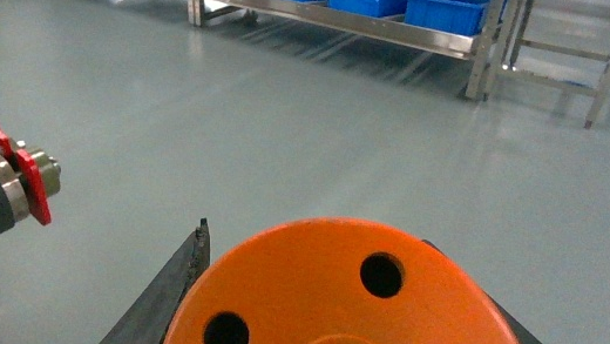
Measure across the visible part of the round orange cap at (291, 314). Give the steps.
Real size ≈ 4.9 cm
Endpoints: (175, 314), (501, 314)
Size in pixels = 501 - 175 = 326 px
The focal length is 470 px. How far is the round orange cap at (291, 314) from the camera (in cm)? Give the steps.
Depth = focal length × real size / size in pixels = 470 × 4.9 / 326 = 7.1 cm
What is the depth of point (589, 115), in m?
2.24
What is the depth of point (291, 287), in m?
0.07
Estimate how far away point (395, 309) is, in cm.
6.7
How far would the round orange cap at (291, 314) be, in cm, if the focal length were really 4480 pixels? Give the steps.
Depth = focal length × real size / size in pixels = 4480 × 4.9 / 326 = 67.3 cm
